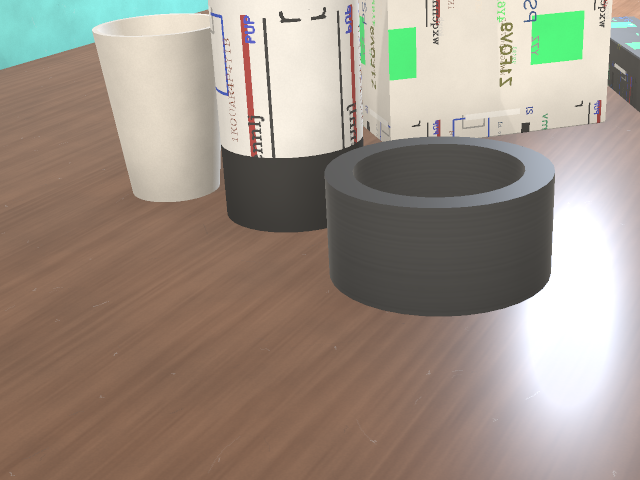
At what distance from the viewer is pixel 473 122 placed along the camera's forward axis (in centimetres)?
63.8

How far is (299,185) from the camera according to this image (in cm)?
49.6

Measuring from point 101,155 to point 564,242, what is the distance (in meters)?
0.321

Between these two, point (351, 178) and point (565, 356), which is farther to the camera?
point (351, 178)

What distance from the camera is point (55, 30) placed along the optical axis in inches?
39.47

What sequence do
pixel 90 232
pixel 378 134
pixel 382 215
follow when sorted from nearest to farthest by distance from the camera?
pixel 382 215, pixel 90 232, pixel 378 134

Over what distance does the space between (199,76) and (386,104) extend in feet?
0.466

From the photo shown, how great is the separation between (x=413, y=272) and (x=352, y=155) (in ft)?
0.268

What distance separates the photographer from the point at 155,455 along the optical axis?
1.068 ft

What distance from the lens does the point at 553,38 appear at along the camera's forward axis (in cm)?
63.2

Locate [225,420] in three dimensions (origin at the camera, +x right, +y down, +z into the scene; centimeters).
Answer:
(-3.3, 6.3, 34.3)

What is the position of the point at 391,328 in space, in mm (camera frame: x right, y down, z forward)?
(29, 36, 401)

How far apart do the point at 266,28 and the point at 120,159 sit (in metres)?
0.208

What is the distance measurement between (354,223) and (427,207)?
35 mm

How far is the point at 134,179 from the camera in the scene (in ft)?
1.844

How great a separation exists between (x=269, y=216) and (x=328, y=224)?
0.238 feet

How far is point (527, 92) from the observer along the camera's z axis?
25.22 inches

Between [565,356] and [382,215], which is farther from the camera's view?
[382,215]

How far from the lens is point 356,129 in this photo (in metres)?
0.507

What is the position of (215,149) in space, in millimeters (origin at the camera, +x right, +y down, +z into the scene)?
(-60, -52, 562)

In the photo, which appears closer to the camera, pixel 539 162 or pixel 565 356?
pixel 565 356

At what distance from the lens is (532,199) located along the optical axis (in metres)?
0.404

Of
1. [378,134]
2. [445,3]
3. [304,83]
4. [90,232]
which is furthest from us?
[378,134]
